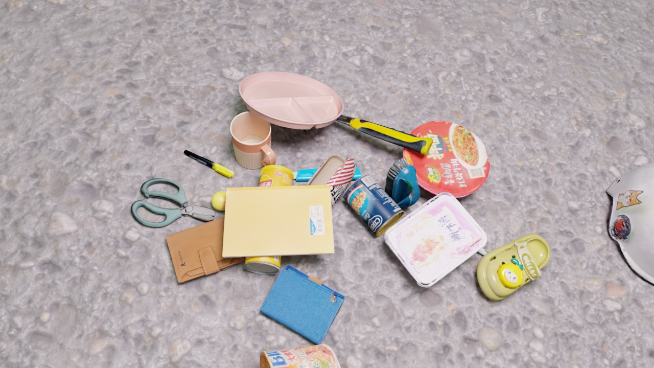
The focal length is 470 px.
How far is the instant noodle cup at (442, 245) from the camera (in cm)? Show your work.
Opposite edges: (401, 263), (468, 212)
True size ≈ 17.0 cm
Size in pixels = sqrt((468 - 401)^2 + (263 - 212)^2) = 84 px
Distance = focal length * true size / size in pixels = 470 * 17.0 / 84 = 95.1 cm
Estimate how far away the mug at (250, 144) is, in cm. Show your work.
Opposite edges: (249, 111), (249, 169)
True size ≈ 12.3 cm
Size in pixels = 169 - 111 = 58 px
Distance = focal length * true size / size in pixels = 470 * 12.3 / 58 = 99.7 cm
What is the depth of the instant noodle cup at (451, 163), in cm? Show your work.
Opposite edges: (402, 157), (488, 157)
True size ≈ 19.1 cm
Size in pixels = 488 - 402 = 86 px
Distance = focal length * true size / size in pixels = 470 * 19.1 / 86 = 104.4 cm
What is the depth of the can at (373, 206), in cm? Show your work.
Opposite edges: (353, 182), (392, 225)
True size ≈ 12.1 cm
Size in pixels = sqrt((392 - 353)^2 + (225 - 182)^2) = 58 px
Distance = focal length * true size / size in pixels = 470 * 12.1 / 58 = 98.1 cm
